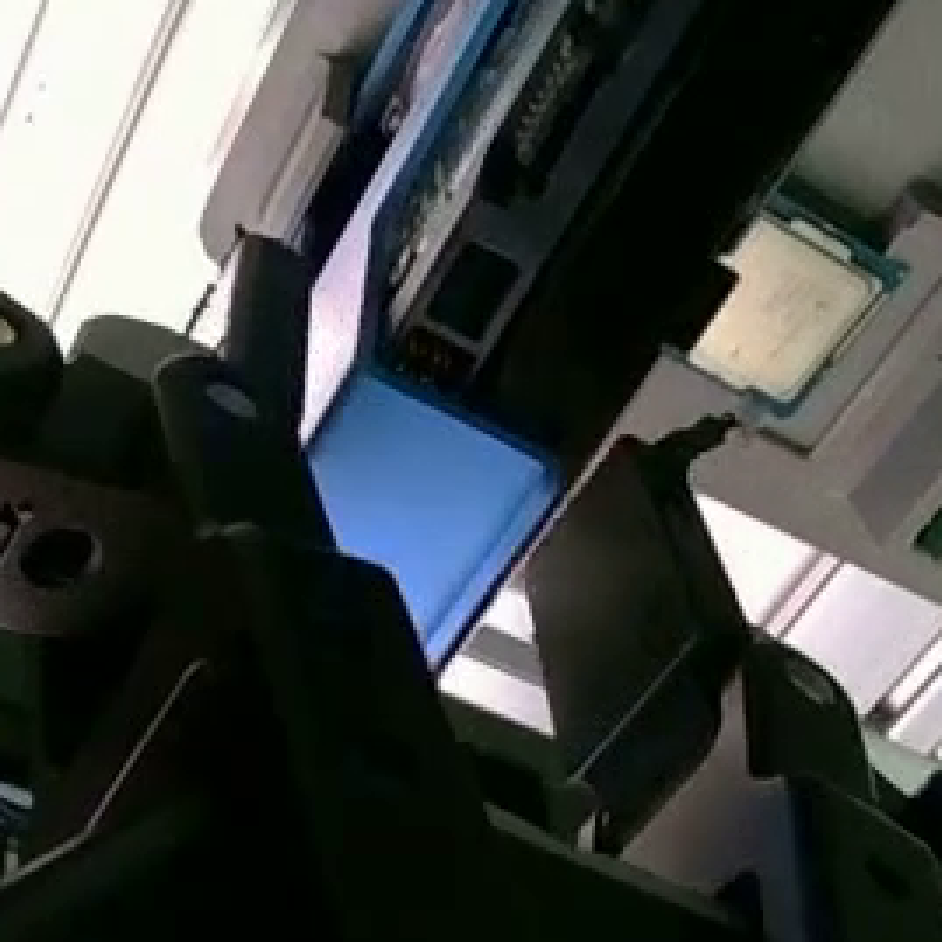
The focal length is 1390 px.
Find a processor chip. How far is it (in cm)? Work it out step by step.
Location: (807, 292)
Edges: (723, 381), (832, 240)
Span in pixels = sqrt((832 - 723)**2 + (381 - 240)**2) = 178 px
Actual span ~ 3.3 cm
Distance = focal length * actual span / span in pixels = 1390 * 3.3 / 178 = 25.8 cm
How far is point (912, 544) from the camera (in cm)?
27.8
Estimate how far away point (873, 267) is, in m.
0.260
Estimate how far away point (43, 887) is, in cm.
7.2
